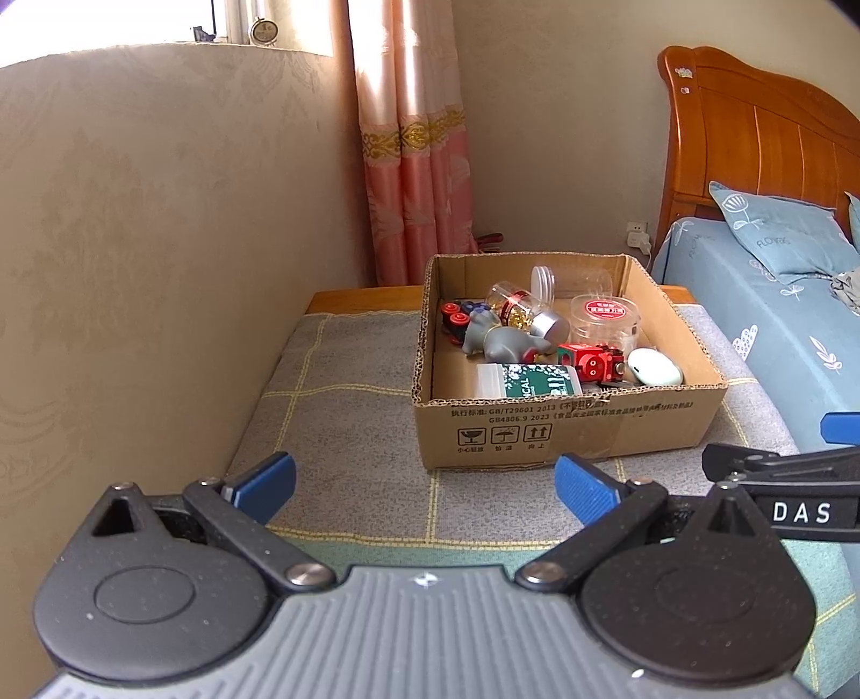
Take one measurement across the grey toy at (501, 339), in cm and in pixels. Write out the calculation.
Real size ~ 7.9 cm
Edge pixels: (467, 329), (548, 353)
Size in the image = sqrt((548 - 467)**2 + (353 - 329)**2) = 84 px
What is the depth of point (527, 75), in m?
1.038
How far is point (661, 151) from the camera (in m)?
1.113
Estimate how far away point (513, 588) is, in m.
0.056
